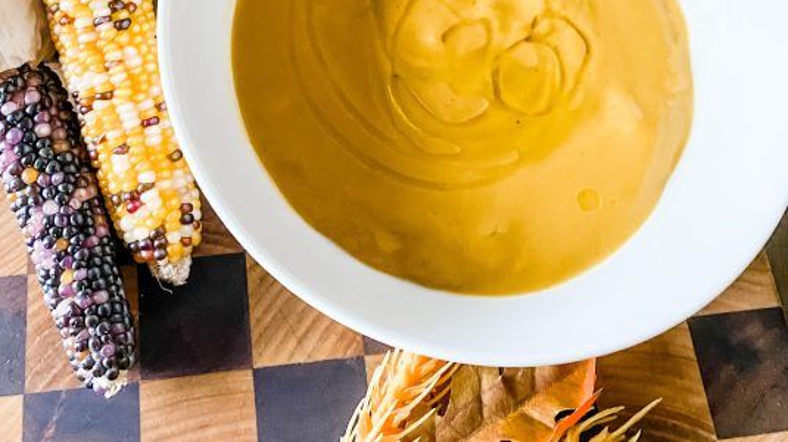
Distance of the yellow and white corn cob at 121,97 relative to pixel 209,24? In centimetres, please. 5.6 cm
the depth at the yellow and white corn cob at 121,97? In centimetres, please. 63.6 cm
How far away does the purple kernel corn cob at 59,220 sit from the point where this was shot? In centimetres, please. 61.9 cm
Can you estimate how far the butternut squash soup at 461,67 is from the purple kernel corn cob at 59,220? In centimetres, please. 15.8 cm
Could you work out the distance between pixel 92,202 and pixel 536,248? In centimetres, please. 16.6 cm
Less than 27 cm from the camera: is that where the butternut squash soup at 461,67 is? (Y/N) N
